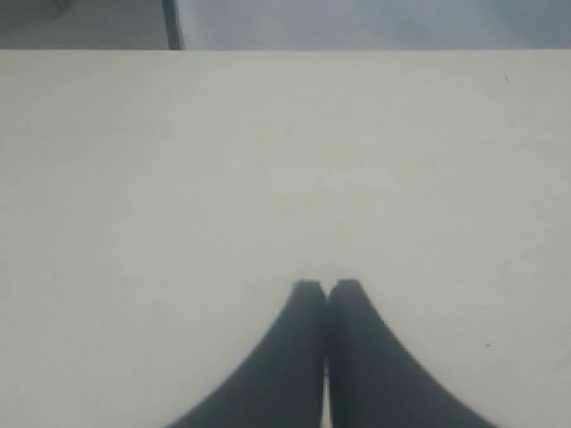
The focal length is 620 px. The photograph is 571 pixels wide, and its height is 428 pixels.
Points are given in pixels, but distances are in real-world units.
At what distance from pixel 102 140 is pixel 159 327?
21.8 centimetres

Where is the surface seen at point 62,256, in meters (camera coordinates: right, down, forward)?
(-0.141, 0.026, 0.411)

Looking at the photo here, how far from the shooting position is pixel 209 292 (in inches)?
14.93

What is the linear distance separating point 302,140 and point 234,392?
44.1cm

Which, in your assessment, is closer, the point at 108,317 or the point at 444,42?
the point at 108,317

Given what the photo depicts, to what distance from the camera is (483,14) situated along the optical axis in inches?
31.95

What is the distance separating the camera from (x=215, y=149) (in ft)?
1.660

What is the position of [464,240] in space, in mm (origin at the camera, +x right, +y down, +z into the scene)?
(118, 18, 406)

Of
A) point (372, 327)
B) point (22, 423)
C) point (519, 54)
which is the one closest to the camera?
point (372, 327)

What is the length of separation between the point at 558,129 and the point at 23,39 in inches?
83.16

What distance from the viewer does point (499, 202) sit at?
0.437m

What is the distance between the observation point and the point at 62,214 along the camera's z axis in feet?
1.464

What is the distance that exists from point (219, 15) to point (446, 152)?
47.1cm

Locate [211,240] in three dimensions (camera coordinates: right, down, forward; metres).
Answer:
(-0.048, 0.017, 0.417)

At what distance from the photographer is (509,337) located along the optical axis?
1.120ft

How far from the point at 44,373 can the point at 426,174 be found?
28.6 cm

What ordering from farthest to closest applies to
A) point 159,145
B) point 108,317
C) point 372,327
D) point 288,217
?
point 159,145, point 288,217, point 108,317, point 372,327

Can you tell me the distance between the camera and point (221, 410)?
75 mm

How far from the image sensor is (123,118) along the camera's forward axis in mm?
551

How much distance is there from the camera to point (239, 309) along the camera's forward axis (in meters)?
0.367

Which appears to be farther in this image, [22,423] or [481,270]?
[481,270]

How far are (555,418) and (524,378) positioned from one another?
24 millimetres

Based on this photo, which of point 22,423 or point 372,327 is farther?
point 22,423
